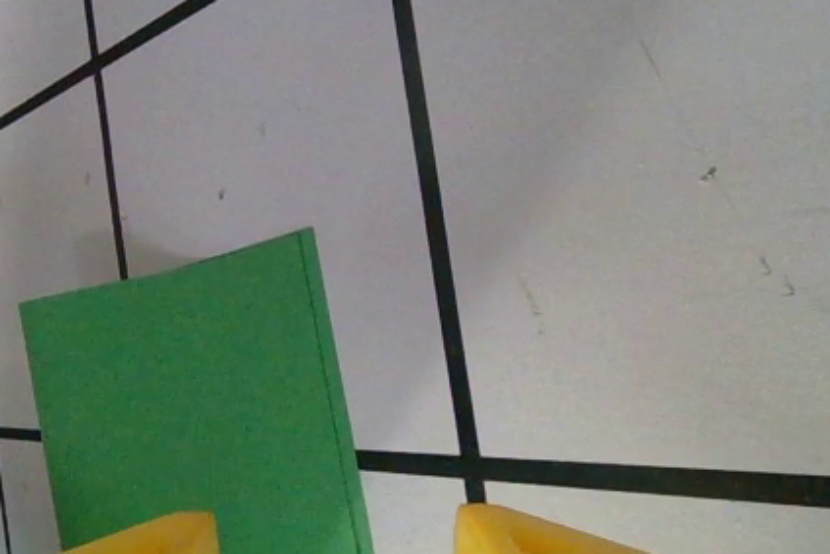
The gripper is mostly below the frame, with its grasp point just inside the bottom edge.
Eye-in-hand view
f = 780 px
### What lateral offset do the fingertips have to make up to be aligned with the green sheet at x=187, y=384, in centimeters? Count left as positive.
3.2

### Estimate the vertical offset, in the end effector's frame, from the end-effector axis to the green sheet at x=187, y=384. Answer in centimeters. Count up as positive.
-3.3

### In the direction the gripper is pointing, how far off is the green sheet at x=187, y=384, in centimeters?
8.1

